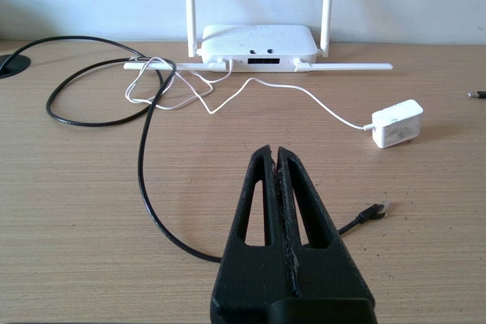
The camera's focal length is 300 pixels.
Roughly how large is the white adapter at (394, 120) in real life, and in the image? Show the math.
True size: about 5.1 cm
Edges: (389, 106), (402, 141)
Size in pixels = sqrt((402 - 389)^2 + (141 - 106)^2) = 37 px
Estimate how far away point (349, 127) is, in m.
0.42
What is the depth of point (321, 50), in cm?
53.9
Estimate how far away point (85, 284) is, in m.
0.27
